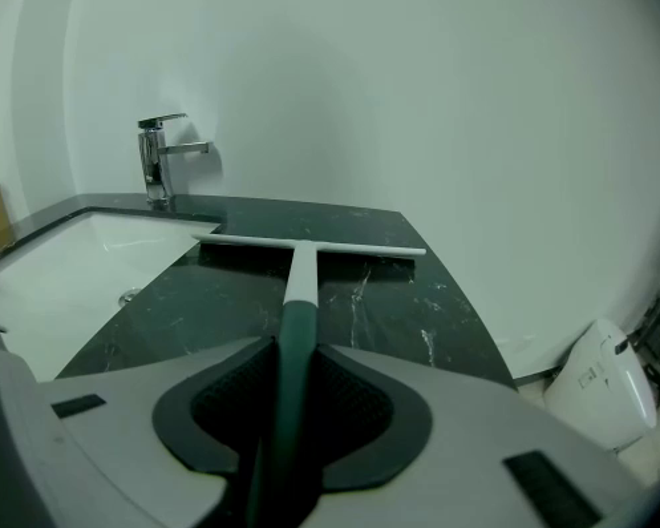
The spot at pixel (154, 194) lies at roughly 30 cm from the camera.
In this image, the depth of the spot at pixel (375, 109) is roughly 29 cm.
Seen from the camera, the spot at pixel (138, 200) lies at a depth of 31 cm.
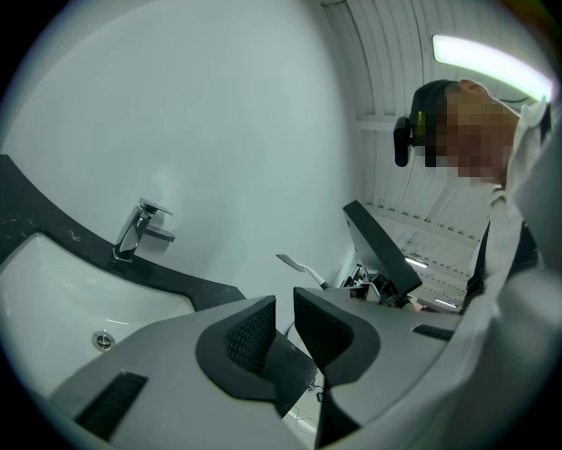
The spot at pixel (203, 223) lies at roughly 45 cm from the camera.
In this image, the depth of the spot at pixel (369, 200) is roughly 237 cm.
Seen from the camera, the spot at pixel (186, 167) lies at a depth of 35 cm.
